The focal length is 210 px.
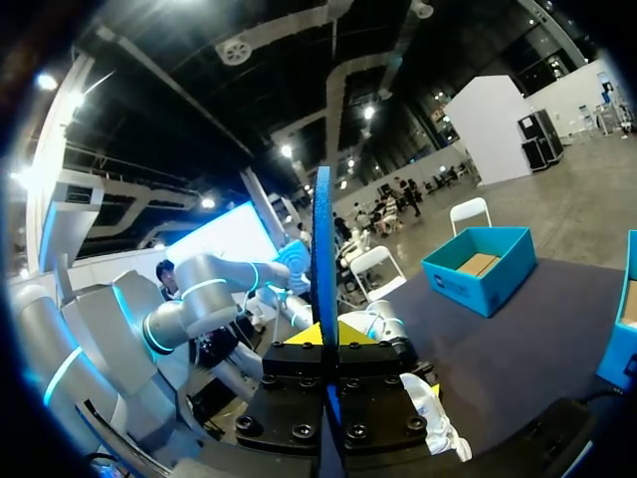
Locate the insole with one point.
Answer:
(323, 260)

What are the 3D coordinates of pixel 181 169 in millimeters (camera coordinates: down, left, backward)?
(-2054, 4122, -4371)

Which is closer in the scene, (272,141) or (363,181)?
(272,141)

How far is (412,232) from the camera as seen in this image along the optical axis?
5.113 metres

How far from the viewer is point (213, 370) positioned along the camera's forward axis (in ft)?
4.164

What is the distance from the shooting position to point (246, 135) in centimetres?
486.7

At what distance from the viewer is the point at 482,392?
27.1 centimetres

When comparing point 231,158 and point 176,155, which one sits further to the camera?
point 231,158

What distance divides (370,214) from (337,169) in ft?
6.160

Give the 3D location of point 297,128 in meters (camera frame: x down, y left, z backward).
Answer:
(-3.437, 1.048, -5.481)

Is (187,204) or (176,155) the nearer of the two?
(176,155)

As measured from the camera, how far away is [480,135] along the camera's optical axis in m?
3.947

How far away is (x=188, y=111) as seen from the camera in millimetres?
3143

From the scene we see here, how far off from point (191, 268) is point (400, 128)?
786.3 centimetres

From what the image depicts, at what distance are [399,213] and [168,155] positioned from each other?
7122mm

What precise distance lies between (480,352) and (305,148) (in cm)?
722.4

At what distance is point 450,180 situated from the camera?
243.78 inches

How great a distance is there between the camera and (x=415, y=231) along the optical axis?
16.447 feet
